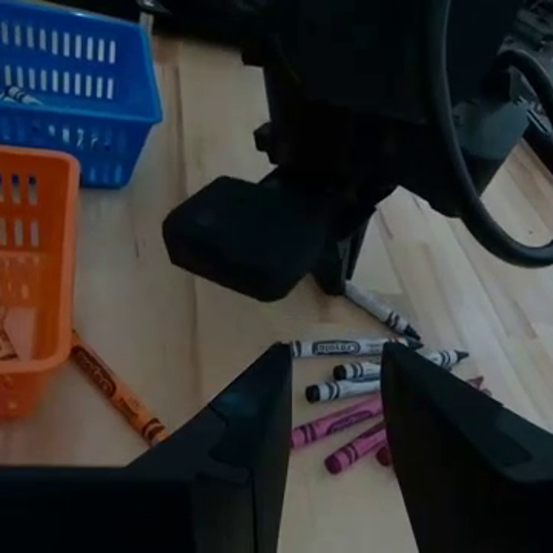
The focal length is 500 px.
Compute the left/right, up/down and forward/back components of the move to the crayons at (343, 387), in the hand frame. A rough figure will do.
Right: 1 in; down: 3 in; forward: 5 in.
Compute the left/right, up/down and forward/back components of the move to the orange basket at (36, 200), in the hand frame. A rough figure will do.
Left: 5 in; up: 0 in; forward: 5 in.
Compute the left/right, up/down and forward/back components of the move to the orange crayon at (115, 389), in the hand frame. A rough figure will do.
Left: 3 in; down: 3 in; forward: 3 in.
